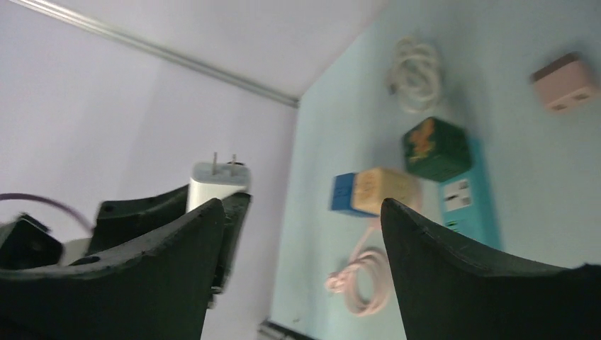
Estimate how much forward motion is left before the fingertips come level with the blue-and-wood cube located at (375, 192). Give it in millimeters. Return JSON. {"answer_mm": 153}
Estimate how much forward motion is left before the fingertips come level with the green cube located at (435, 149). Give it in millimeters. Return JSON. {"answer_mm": 144}
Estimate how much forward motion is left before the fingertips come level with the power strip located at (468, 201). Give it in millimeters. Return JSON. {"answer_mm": 110}
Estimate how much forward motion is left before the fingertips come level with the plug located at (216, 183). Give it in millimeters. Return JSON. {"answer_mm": 41}
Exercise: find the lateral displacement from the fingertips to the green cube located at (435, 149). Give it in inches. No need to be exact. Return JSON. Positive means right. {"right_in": 6}
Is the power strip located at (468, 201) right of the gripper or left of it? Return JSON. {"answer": "right"}
